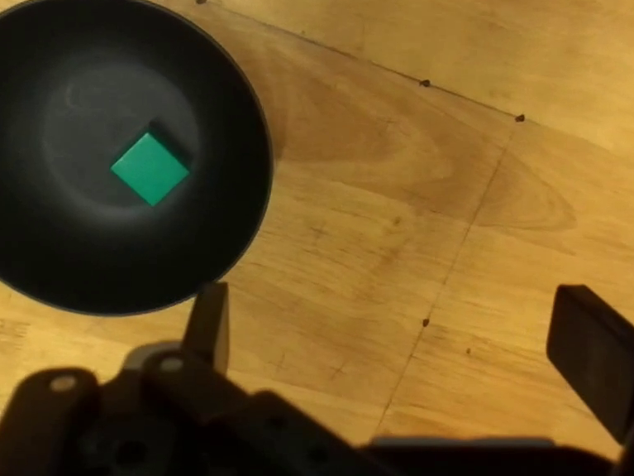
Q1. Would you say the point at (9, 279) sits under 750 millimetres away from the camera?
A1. Yes

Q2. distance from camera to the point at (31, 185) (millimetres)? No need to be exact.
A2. 348 millimetres

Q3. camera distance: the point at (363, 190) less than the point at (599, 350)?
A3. No

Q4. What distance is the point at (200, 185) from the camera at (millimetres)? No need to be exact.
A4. 367 millimetres

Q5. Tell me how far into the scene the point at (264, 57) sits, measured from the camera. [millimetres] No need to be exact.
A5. 358 millimetres

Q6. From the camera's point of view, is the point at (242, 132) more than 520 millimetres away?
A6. No

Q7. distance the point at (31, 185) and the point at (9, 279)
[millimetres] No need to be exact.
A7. 60 millimetres

